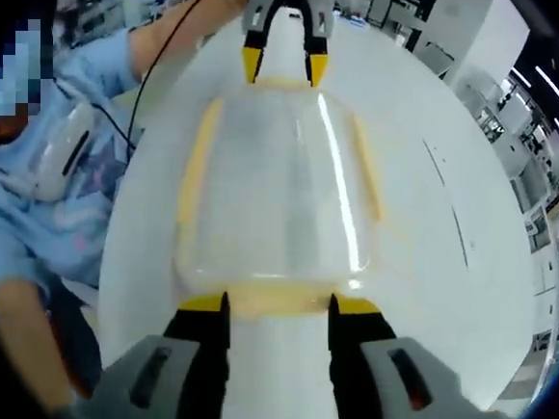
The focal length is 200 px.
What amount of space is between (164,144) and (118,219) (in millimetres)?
131

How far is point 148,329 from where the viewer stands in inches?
6.20

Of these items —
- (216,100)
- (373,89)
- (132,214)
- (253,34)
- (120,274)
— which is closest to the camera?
(253,34)

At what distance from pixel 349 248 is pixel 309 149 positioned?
0.435 feet

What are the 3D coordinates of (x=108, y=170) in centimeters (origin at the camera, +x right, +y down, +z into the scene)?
(-27.8, -6.3, 23.8)

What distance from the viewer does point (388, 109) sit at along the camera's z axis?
375mm

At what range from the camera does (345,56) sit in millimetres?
495

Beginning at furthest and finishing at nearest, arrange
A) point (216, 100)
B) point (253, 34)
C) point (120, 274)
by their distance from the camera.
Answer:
point (216, 100) → point (120, 274) → point (253, 34)

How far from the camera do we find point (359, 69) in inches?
18.00

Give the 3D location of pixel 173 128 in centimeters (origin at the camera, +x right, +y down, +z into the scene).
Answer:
(-17.3, -13.1, 27.9)

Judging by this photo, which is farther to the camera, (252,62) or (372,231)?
(372,231)

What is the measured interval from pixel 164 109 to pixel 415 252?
477 mm

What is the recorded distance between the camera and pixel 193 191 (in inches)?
8.46

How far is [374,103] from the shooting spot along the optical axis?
0.37 m

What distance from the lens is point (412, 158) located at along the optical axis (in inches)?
12.30

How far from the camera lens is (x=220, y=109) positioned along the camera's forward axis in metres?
0.30

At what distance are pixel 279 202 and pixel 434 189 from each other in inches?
11.49

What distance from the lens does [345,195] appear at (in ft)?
0.76

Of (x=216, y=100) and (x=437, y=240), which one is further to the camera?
(x=216, y=100)

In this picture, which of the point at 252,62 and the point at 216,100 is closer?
the point at 252,62

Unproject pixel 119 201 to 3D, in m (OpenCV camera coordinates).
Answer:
(-0.222, -0.010, 0.216)

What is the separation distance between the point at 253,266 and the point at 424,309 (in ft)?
0.77

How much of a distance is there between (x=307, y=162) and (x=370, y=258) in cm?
14.0
